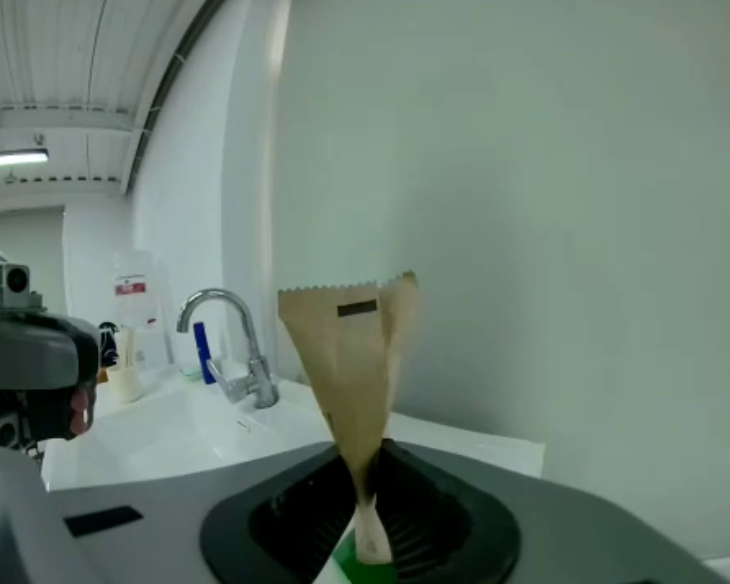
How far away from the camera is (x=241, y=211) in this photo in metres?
0.71

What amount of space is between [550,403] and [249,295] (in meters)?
0.81

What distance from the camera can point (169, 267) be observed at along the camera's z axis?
109.5cm

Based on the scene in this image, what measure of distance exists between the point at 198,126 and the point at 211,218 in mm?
494

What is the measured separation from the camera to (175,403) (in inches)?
20.62

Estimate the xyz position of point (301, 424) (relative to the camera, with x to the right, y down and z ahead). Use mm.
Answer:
(-120, 247, 416)

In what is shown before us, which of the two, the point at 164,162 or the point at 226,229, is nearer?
the point at 226,229

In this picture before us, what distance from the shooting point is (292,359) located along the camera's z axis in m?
0.73

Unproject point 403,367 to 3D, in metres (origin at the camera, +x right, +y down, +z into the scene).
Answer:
(0.083, 0.162, 0.513)

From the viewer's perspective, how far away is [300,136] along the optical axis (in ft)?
2.22

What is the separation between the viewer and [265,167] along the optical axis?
2.515ft

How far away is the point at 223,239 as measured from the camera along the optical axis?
66.5 centimetres

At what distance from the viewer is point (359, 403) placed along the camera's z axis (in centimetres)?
8.2

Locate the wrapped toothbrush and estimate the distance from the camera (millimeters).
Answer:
(351, 350), 88 millimeters

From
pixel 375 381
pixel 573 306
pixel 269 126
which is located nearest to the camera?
pixel 375 381

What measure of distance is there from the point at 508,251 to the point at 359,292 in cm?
38.7

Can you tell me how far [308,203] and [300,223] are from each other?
6.1 cm

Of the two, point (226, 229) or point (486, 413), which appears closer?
point (486, 413)
